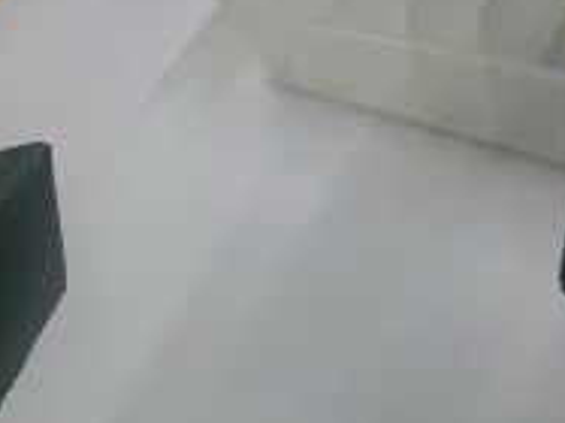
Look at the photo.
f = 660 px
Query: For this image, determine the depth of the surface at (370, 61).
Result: 225 millimeters.
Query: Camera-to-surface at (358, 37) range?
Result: 217 millimeters.
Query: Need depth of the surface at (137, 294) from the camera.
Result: 246 millimeters.
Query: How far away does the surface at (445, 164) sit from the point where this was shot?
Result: 240 millimeters.
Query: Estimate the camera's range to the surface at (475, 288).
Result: 212 millimeters.
